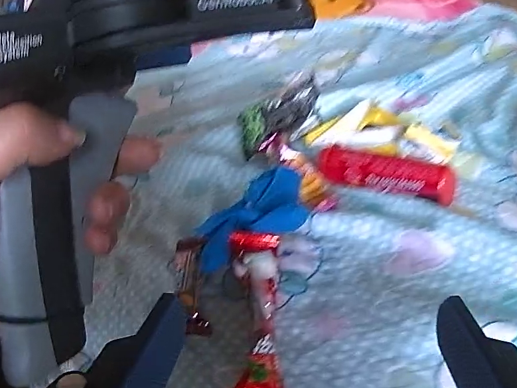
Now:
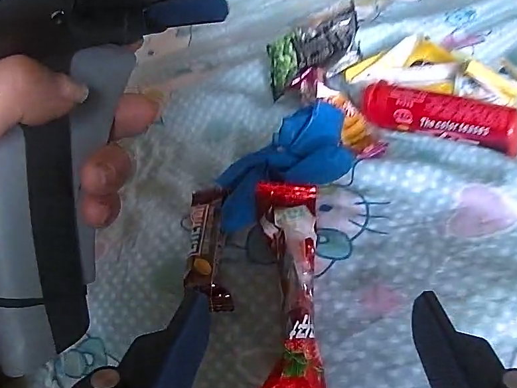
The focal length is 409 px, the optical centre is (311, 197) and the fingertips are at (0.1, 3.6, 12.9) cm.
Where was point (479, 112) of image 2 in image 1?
[415, 169]
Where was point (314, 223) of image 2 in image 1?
[277, 265]
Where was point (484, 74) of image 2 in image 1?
[423, 135]
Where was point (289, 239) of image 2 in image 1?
[255, 278]
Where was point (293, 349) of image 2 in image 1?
[256, 361]
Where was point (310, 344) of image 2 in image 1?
[271, 358]
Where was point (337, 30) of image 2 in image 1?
[298, 100]
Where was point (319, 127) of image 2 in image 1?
[281, 186]
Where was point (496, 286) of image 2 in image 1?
[424, 312]
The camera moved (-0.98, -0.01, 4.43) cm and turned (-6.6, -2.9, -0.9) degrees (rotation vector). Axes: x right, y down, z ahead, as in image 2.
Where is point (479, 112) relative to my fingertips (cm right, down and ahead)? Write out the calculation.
Match in image 1: (415, 169)
Lens distortion: too large to triangulate
Estimated depth ≈ 19.6 cm
Right of the camera ≈ 8.7 cm
Down from the camera ≈ -4.4 cm
From the fingertips = (right, down, depth) - fingertips = (8.7, -4.4, 19.6) - (0.1, 3.6, 12.9) = (8.6, -8.0, 6.7) cm
Would the fingertips close on that exact spot? no
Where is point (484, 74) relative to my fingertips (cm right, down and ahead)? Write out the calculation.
Match in image 1: (423, 135)
Lens distortion: too large to triangulate
Estimated depth ≈ 21.0 cm
Right of the camera ≈ 9.8 cm
Down from the camera ≈ -7.0 cm
From the fingertips = (right, down, depth) - fingertips = (9.8, -7.0, 21.0) - (0.1, 3.6, 12.9) = (9.7, -10.6, 8.1) cm
Would the fingertips close on that exact spot? no
